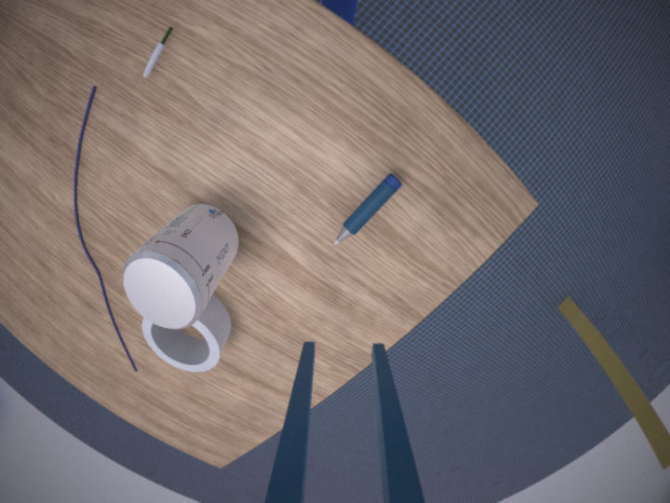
Say the depth of the marker at (369, 207).
It's roughly 28.4 cm from the lens.
What's the depth to the can at (180, 266)?
About 21.1 cm from the camera.
In this picture, how far from the camera is the plug at (156, 54)?
22.5 cm.
how far past the spot at pixel (168, 405) is the spot at pixel (500, 62), depth-wise
Around 46.3 cm, I think.
Give me the depth of the spot at pixel (580, 210).
Its depth is about 118.9 cm.
